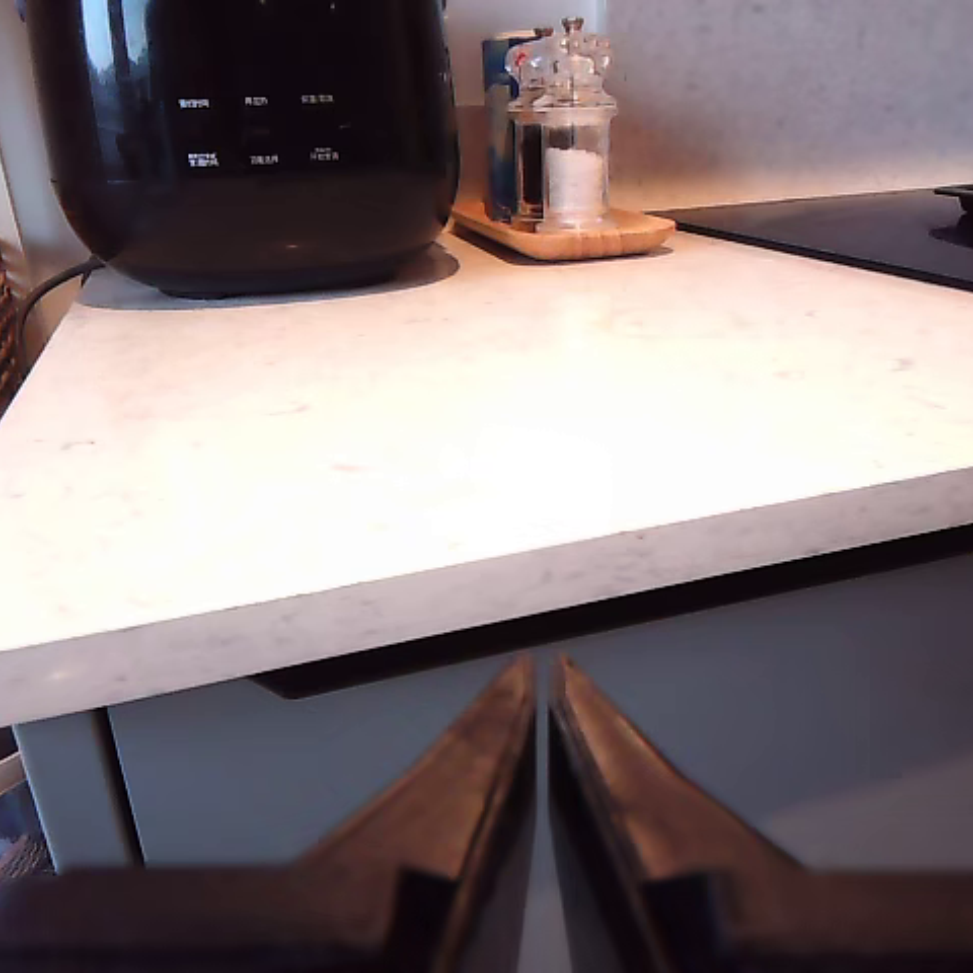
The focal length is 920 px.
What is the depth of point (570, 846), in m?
0.105
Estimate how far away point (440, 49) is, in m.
0.543
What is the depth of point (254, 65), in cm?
48.2
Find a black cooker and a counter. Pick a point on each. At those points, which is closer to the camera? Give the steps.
Black cooker: at (240, 132), depth ~ 49.2 cm
Counter: at (534, 446), depth ~ 29.4 cm
Depths: 29.4 < 49.2
Closer: counter
